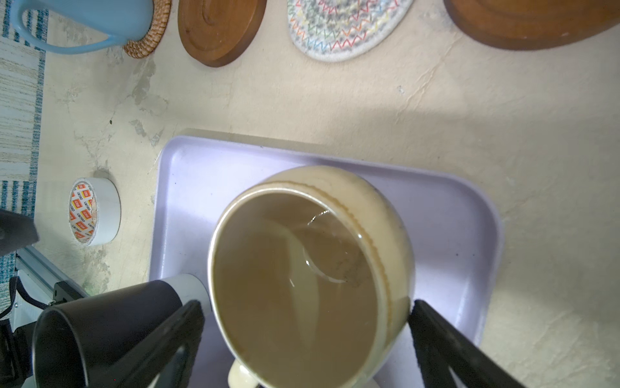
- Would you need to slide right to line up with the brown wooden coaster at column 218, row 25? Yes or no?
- No
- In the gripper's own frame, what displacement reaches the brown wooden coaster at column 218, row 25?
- Left 90 mm; up 130 mm; forward 201 mm
